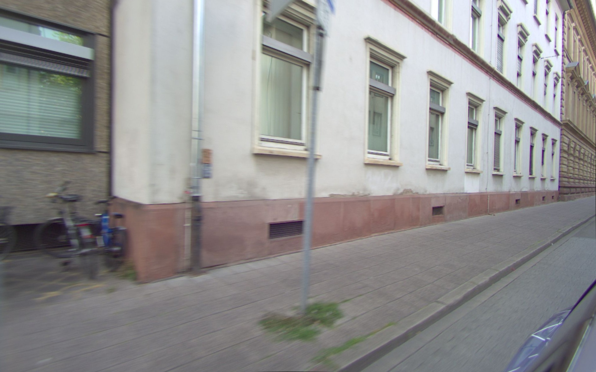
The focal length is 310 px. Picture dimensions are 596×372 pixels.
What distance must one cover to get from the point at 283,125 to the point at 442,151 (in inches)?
240

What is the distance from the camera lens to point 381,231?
23.9 ft

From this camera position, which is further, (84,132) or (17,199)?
(84,132)

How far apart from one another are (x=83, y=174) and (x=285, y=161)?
3375 millimetres

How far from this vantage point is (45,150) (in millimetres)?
4784

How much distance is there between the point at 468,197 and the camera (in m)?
10.9

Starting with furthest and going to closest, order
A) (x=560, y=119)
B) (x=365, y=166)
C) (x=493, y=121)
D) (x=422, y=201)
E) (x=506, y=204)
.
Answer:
(x=560, y=119)
(x=506, y=204)
(x=493, y=121)
(x=422, y=201)
(x=365, y=166)

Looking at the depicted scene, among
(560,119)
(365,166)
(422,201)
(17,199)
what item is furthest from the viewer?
(560,119)

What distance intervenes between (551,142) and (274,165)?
902 inches

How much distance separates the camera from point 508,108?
1354 centimetres

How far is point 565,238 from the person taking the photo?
822cm

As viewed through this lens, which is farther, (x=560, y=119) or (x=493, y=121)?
(x=560, y=119)

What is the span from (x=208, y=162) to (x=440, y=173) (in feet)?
25.2

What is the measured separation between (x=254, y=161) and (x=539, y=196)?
19.8m

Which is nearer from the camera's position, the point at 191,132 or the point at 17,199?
the point at 191,132

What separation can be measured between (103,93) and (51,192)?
5.80ft

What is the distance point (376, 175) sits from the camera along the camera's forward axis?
7238mm

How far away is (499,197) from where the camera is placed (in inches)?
515

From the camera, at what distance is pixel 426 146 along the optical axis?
8.86 metres

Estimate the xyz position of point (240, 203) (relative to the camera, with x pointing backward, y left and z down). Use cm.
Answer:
(-478, 83, 31)

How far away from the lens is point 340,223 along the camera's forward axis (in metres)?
6.33

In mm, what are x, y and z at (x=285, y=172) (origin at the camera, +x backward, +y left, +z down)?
(-5446, 148, -171)

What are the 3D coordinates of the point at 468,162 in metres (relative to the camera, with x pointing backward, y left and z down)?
(-10.86, -6.16, -0.68)
